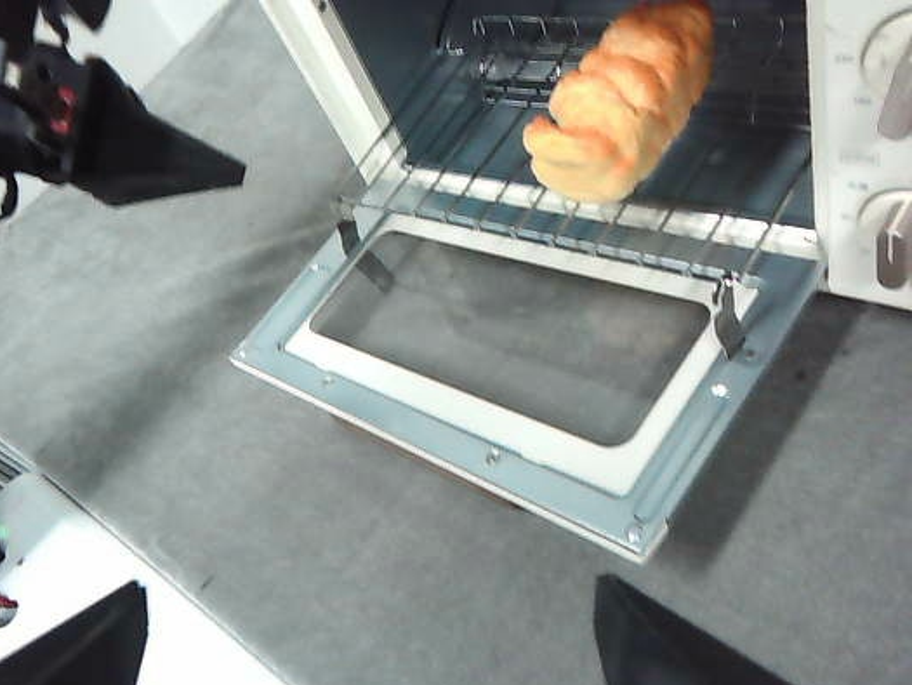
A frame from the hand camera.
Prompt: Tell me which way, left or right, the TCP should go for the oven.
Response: right

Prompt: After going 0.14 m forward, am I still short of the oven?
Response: yes

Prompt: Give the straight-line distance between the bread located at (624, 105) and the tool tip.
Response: 0.30 m

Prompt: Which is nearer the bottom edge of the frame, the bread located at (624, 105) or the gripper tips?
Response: the gripper tips

